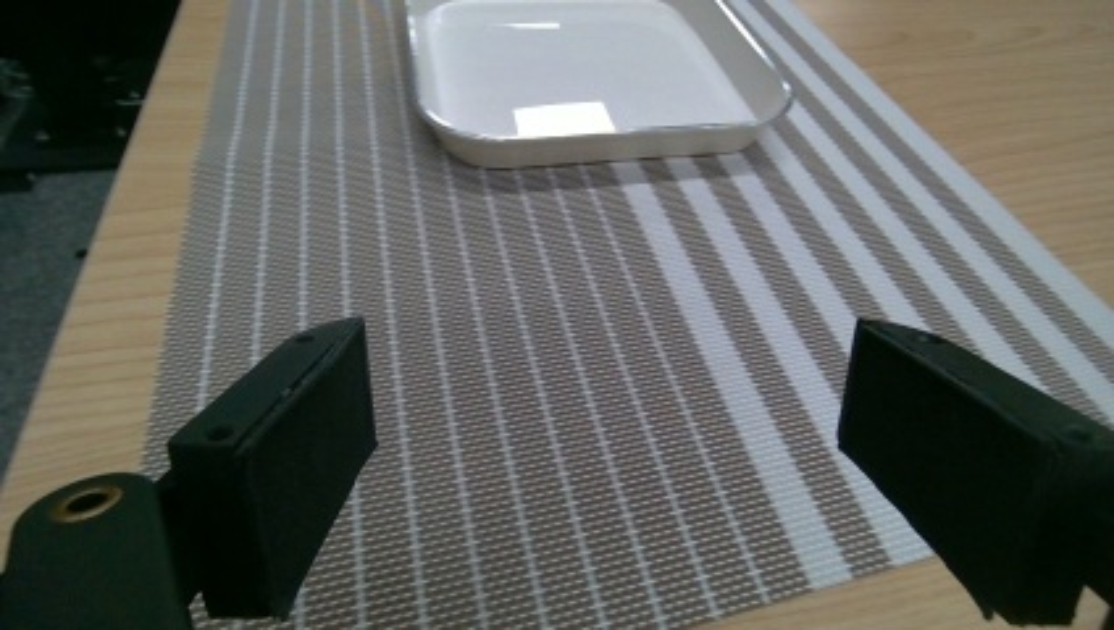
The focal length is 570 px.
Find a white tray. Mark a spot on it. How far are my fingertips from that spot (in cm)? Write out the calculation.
Where the fingertips would meet: at (605, 353), depth ≈ 11.4 cm
White tray: at (592, 69), depth ≈ 26.5 cm
Forward = object depth - fingertip depth = 26.5 - 11.4 = 15.1 cm
Right of the fingertips ≈ 0.7 cm
Down from the fingertips ≈ -12.2 cm
Total distance = √(forward² + right² + down²) = √(15.1² + 0.7² + (-12.2)²) = 19.4 cm
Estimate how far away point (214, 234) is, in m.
0.186
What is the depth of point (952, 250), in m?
0.209
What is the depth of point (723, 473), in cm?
14.9
